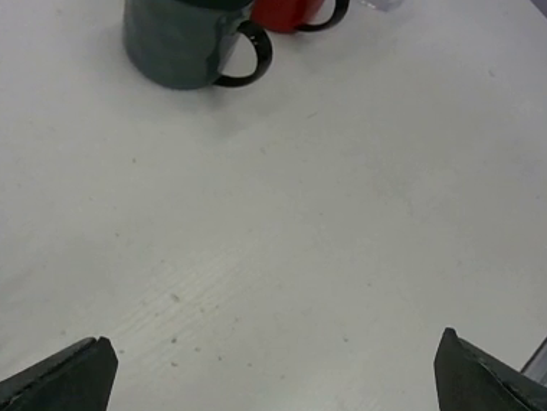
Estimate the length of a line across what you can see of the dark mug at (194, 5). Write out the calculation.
Real span ≈ 8.7 cm
Edge pixels: (125, 5), (251, 5)
Span in pixels = 251 - 125 = 126 px
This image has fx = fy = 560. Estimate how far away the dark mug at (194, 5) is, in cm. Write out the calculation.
Distance from the camera = focal length * real span / span in pixels = 560 * 8.7 / 126 = 38.7 cm
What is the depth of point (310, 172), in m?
0.451
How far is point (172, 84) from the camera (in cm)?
42.9
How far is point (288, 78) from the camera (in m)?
0.483
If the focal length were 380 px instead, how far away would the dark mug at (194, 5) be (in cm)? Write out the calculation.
Distance from the camera = focal length * real span / span in pixels = 380 * 8.7 / 126 = 26.2 cm
